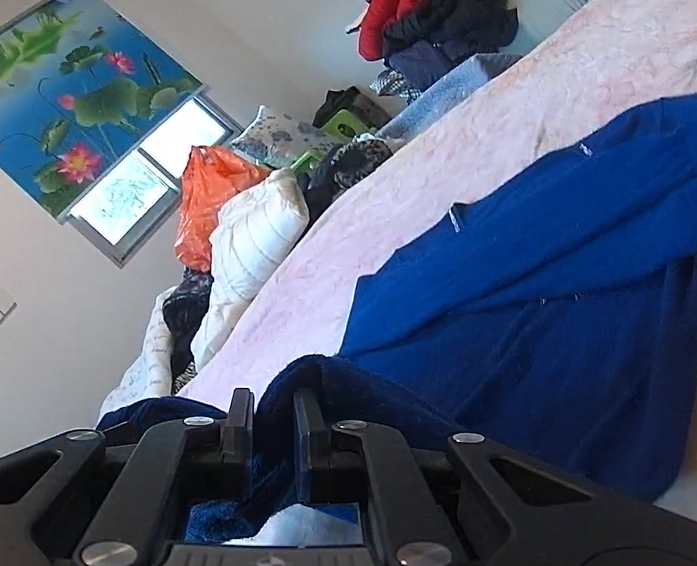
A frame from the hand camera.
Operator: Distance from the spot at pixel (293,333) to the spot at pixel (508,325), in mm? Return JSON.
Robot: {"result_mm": 461}
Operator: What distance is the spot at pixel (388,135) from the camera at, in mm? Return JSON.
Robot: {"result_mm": 1370}
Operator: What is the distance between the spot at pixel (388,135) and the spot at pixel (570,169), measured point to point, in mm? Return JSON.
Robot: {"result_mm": 990}
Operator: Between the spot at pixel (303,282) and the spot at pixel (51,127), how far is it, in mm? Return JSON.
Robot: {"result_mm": 2239}
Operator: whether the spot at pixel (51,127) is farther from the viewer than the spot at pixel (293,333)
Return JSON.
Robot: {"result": true}
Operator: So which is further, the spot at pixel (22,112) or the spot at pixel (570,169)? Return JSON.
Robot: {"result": "spot at pixel (22,112)"}
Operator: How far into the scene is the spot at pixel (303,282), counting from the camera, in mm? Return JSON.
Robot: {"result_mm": 932}
